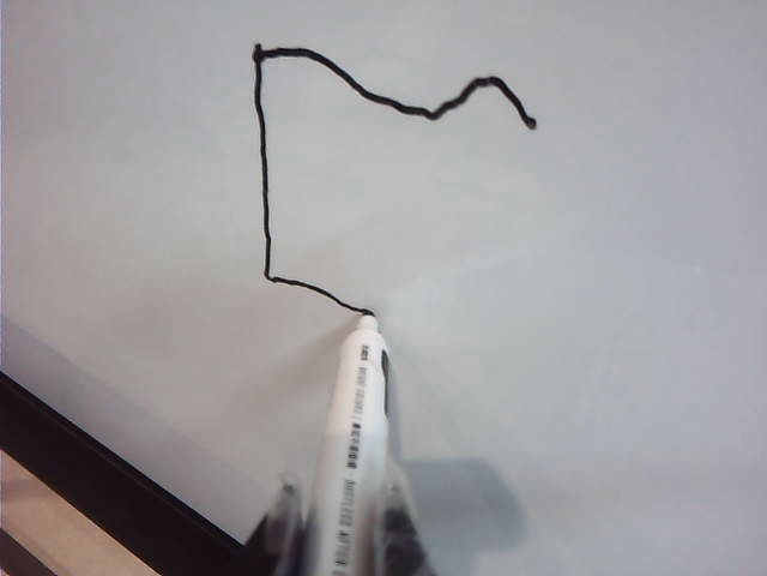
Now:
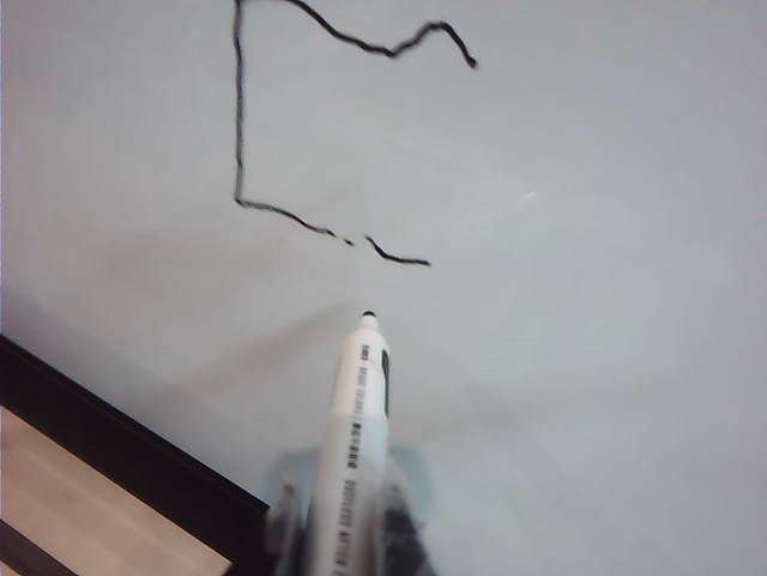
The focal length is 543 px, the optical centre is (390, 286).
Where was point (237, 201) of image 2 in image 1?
[268, 277]
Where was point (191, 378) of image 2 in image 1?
[225, 457]
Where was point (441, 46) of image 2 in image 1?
[492, 104]
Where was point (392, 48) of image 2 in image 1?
[433, 108]
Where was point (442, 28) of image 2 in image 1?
[493, 84]
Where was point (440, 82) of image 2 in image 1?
[491, 145]
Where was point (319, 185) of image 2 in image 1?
[354, 260]
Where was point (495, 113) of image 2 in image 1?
[561, 179]
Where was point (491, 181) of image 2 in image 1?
[558, 258]
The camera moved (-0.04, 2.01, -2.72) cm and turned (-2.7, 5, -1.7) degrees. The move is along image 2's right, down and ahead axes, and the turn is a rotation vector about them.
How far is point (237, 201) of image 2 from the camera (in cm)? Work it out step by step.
Same point in image 1: (268, 277)
Lens distortion: small
Without the rotation = (268, 277) rotated by (2.7, -5, 1.7) degrees = (217, 246)
Disparity in y = 246 − 201 = 45 px
Pixels from centre = 246 − 286 = -40 px
Depth = (focal length × move down − pixels from centre × move ahead) / disparity = (543 × 2.01 − (-40) × (-2.72)) / 45 = (1091.43 − 108.8) / 45 = 982.63 / 45 = 21.8 cm
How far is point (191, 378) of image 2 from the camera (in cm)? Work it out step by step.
Same point in image 1: (225, 457)
Lens distortion: small
Without the rotation = (225, 457) rotated by (2.7, -5, 1.7) degrees = (170, 428)
Disparity in y = 428 − 378 = 50 px
Pixels from centre = 428 − 286 = 142 px
Depth = (focal length × move down − pixels from centre × move ahead) / disparity = (543 × 2.01 − 142 × (-2.72)) / 50 = (1091.43 − (-386.24)) / 50 = 1477.67 / 50 = 29.6 cm
